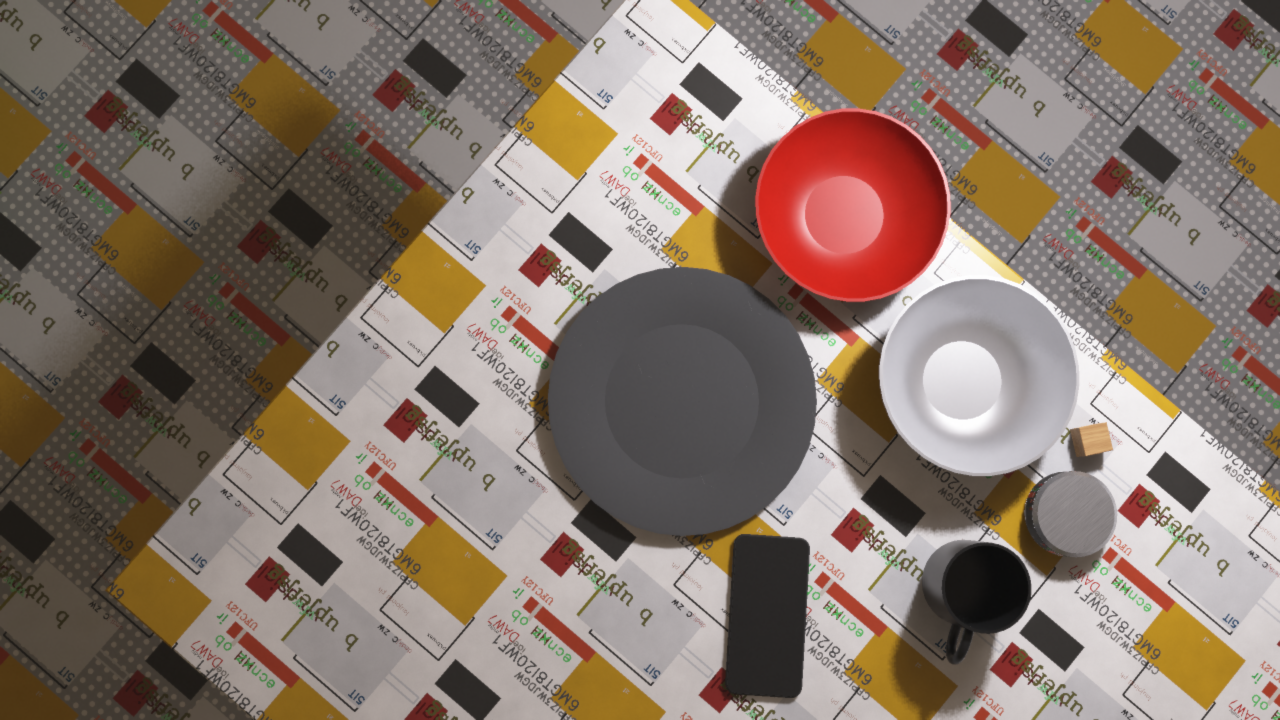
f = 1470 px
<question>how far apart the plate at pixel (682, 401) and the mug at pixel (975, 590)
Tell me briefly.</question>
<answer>It's about 0.35 meters.</answer>
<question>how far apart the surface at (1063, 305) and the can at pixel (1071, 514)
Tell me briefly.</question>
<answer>It's about 0.83 meters.</answer>
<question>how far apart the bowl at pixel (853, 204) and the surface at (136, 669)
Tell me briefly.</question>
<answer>It's about 1.29 meters.</answer>
